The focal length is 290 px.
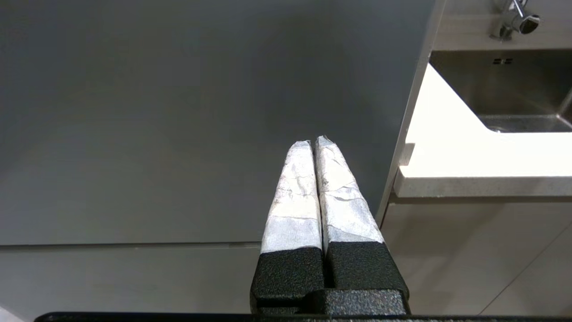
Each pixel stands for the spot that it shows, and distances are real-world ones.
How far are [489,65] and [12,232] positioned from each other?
1.035 metres

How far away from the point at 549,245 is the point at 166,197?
2.049 ft

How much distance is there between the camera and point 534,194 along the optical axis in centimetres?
40.3

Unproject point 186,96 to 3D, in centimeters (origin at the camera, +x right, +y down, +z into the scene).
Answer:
(-7.6, -5.3, 21.7)

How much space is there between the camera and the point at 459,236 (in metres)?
0.480

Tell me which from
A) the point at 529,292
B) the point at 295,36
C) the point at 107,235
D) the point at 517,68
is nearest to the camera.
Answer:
the point at 295,36

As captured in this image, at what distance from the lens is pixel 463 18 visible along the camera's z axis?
2.566 ft

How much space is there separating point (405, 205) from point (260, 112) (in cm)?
28.8

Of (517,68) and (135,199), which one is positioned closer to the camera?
(135,199)

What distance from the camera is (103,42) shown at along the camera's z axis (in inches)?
7.47

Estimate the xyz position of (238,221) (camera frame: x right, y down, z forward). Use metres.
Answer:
(-0.053, 0.060, 0.316)

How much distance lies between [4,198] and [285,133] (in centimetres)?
27.9

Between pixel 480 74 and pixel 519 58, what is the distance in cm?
9.9

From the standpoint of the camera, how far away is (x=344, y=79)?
0.214 metres

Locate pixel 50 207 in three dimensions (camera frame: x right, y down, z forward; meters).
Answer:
(-0.237, 0.041, 0.288)

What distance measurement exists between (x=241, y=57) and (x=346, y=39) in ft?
0.239

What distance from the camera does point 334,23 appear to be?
18.8cm

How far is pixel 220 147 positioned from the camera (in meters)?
0.250

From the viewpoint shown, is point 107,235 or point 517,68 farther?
point 517,68

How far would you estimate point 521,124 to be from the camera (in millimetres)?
844

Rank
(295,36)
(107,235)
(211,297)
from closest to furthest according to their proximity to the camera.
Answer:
(295,36)
(107,235)
(211,297)

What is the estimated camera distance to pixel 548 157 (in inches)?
16.18

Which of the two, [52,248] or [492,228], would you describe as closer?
[52,248]
